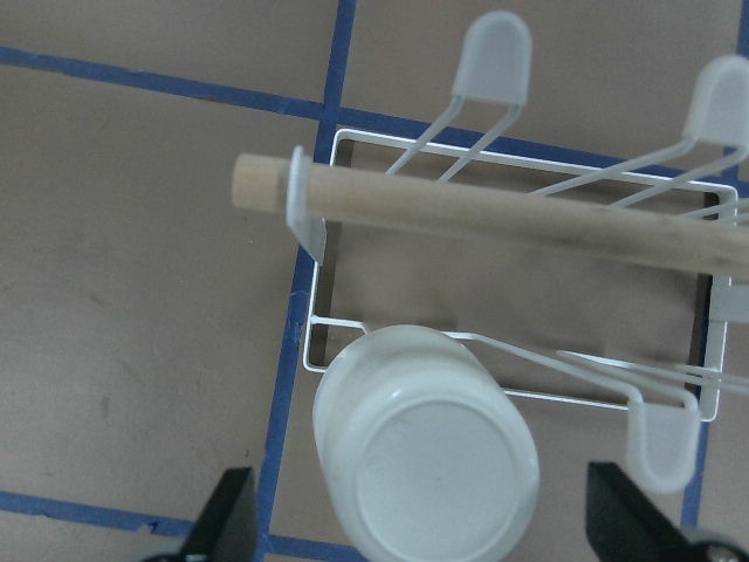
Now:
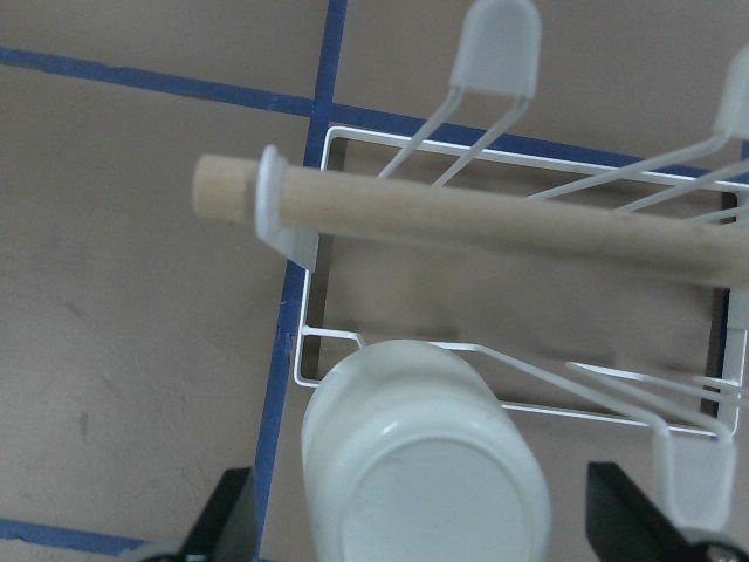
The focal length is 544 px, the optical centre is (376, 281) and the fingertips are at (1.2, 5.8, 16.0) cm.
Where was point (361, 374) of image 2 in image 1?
[370, 351]
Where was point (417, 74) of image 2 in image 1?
[420, 81]
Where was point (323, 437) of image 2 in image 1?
[337, 404]
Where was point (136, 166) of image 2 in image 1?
[155, 165]
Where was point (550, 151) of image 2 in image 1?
[543, 153]
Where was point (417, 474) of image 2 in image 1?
[421, 433]
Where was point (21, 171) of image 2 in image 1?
[47, 169]
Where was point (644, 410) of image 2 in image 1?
[625, 383]
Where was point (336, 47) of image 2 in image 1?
[344, 54]
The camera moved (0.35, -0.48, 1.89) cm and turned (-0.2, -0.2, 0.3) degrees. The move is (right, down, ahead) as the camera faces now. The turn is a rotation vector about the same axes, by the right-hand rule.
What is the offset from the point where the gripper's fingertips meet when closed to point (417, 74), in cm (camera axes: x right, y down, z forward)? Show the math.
Same point in image 1: (420, 81)
Lens distortion: small
Corrected for the turn = (420, 81) rotated by (0.2, 0.2, -0.3) degrees = (421, 79)
Shift in y = 79 − 74 = 5 px, too small to triangulate
Depth ≈ 29.1 cm
Right of the camera = (x − centre x) × depth ÷ focal length = (417 − 376) × 29.1 ÷ 544 = 2.2 cm
Down from the camera = (y − centre y) × depth ÷ focal length = (74 − 281) × 29.1 ÷ 544 = -11.1 cm
Offset = (right, down, depth) − fingertips = (2.2, -11.1, 29.1) − (1.2, 5.8, 16.0) = (1.0, -16.9, 13.1) cm
Between the fingers? no
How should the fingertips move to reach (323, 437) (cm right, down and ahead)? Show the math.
Same point in image 1: (337, 404)
Lens distortion: small
Corrected for the turn = (337, 404) rotated by (0.2, 0.2, -0.3) degrees = (340, 402)
Shift in y = 402 − 437 = -35 px
Pixels from centre = 402 − 281 = 121 px
Depth = (focal length × move down − pixels from centre × move ahead) ÷ shift = (544 × (-0.48) − 121 × 1.89) ÷ (-35) = (-261.12 − 228.69) ÷ (-35) = -489.81 ÷ (-35) = 14.0 cm
Right of the camera = (x − centre x) × depth ÷ focal length = (323 − 376) × 14.0 ÷ 544 = -1.4 cm
Down from the camera = (y − centre y) × depth ÷ focal length = (437 − 281) × 14.0 ÷ 544 = 4.0 cm
Offset = (right, down, depth) − fingertips = (-1.4, 4.0, 14.0) − (1.2, 5.8, 16.0) = (-2.6, -1.8, -2.0) cm
Between the fingers? no
